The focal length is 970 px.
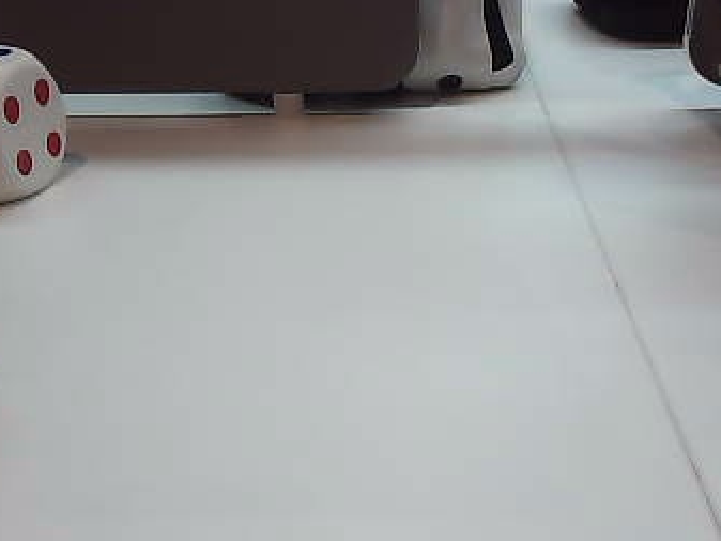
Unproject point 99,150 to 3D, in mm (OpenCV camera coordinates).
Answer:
(-187, -85, 714)

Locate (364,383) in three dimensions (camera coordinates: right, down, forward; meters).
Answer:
(0.002, 0.050, 0.424)

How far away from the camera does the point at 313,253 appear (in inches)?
21.49

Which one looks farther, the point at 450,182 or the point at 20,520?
the point at 450,182

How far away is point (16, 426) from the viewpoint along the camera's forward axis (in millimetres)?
402

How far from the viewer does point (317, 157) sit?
2.263 feet

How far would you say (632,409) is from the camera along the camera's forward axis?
1.312ft

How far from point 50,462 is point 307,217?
0.841 ft

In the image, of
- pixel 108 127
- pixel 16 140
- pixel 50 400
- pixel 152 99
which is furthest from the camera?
pixel 152 99

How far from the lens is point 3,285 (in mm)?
519

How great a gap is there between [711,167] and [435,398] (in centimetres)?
34.1

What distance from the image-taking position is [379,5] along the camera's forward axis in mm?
727

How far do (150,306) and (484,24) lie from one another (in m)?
0.41

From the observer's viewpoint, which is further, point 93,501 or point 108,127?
point 108,127

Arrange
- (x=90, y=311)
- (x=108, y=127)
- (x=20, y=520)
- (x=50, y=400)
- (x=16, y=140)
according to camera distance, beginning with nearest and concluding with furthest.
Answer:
(x=20, y=520)
(x=50, y=400)
(x=90, y=311)
(x=16, y=140)
(x=108, y=127)

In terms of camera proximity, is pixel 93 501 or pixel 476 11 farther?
pixel 476 11

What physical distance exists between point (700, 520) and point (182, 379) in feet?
0.73

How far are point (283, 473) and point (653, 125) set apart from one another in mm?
485

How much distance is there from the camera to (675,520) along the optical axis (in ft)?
1.11

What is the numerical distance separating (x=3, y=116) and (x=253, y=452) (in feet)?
1.05

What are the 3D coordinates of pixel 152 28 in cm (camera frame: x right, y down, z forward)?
(-15.2, -17.7, 73.7)

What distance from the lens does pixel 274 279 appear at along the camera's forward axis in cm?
51.9

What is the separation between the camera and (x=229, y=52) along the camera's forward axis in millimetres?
744
